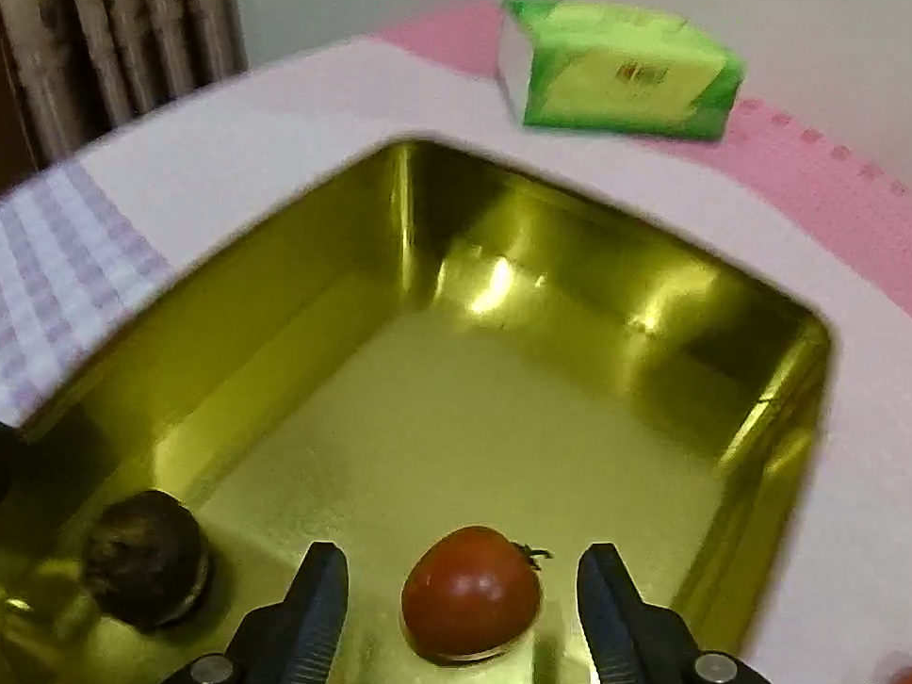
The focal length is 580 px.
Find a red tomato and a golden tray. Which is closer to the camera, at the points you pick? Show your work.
Red tomato: pixel (472, 594), depth ~ 12.6 cm
Golden tray: pixel (441, 343), depth ~ 20.1 cm
Depths: 12.6 < 20.1
Closer to the camera: red tomato
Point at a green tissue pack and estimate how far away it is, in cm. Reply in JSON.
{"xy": [571, 62], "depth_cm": 26.5}
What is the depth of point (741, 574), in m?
0.13
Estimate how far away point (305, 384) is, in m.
0.19
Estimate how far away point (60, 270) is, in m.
0.23
